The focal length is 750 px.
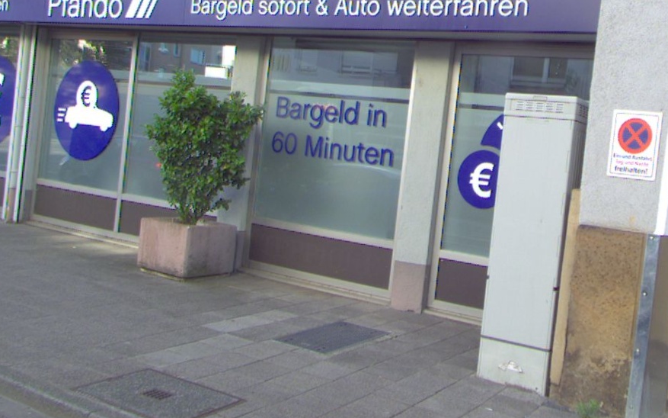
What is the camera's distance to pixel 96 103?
31.9 feet

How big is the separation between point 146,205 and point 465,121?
159 inches

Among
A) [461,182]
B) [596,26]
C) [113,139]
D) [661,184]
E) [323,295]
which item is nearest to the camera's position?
[661,184]

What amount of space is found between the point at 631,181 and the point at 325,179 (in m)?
3.79

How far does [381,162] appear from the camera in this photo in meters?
7.23

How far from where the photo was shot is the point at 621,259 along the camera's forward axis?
441 cm

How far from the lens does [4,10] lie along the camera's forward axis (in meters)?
9.78

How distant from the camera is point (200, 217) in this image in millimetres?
7813

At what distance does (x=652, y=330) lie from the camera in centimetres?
430

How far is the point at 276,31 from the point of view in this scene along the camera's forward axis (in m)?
7.55

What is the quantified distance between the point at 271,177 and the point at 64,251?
2.41 metres

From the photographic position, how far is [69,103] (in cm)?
999

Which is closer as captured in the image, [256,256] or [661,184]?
[661,184]

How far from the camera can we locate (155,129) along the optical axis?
300 inches

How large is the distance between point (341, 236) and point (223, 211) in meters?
1.46

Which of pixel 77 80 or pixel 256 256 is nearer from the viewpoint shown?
pixel 256 256

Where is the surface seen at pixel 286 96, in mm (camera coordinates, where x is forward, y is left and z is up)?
(8427, 499, 1196)

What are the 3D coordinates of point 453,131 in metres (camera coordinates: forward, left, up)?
(6.76, -1.09, 0.68)

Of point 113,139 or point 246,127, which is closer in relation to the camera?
point 246,127

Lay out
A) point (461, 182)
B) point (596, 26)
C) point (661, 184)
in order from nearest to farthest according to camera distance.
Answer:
point (661, 184) → point (596, 26) → point (461, 182)

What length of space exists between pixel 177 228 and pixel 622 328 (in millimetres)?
4460

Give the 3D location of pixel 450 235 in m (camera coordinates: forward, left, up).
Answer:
(6.98, -1.10, -0.24)

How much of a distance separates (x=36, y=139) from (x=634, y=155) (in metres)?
8.14
